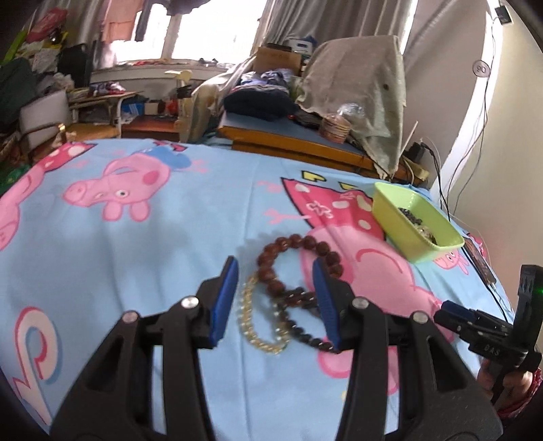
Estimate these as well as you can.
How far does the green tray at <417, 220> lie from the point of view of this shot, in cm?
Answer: approximately 36.5 cm
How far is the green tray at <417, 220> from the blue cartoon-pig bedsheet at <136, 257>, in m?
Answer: approximately 0.473 m
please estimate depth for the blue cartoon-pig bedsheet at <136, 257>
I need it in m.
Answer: approximately 0.159 m
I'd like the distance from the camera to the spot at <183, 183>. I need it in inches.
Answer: approximately 10.6 in
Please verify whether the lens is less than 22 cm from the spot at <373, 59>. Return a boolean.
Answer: false
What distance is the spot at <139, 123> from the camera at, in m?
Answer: approximately 1.260 m
